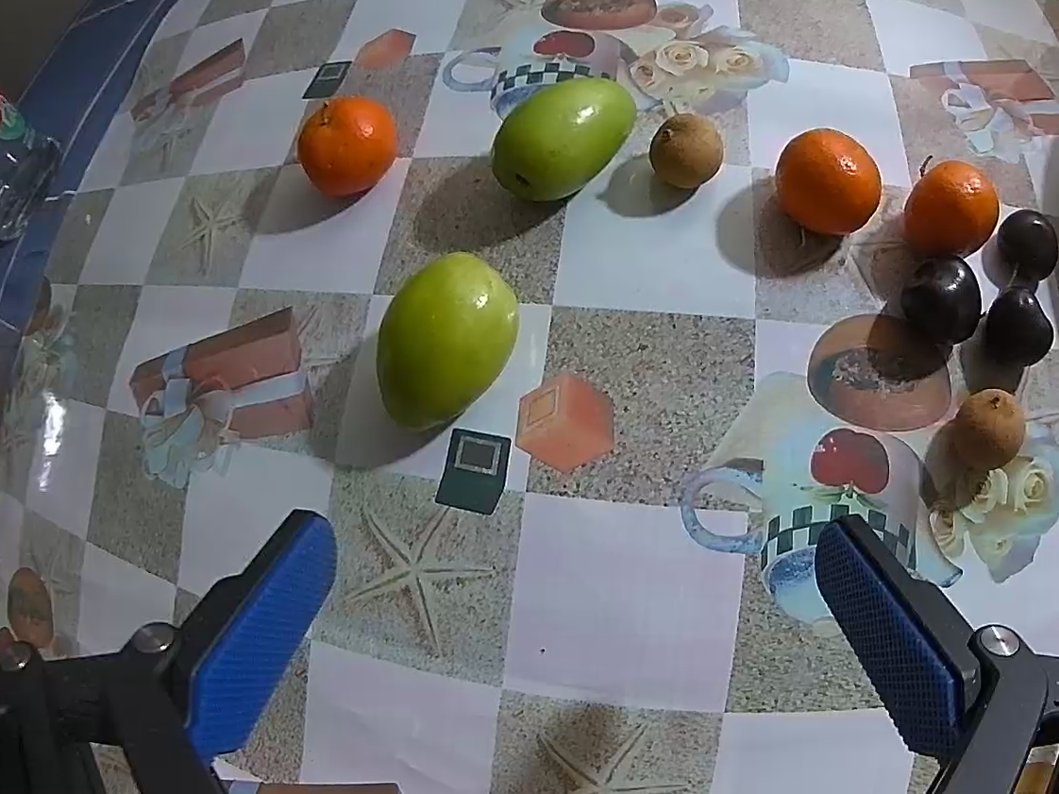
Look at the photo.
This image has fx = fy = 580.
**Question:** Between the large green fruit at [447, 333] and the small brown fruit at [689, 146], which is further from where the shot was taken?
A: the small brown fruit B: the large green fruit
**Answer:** A: the small brown fruit

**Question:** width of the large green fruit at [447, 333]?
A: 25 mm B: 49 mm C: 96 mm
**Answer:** B: 49 mm

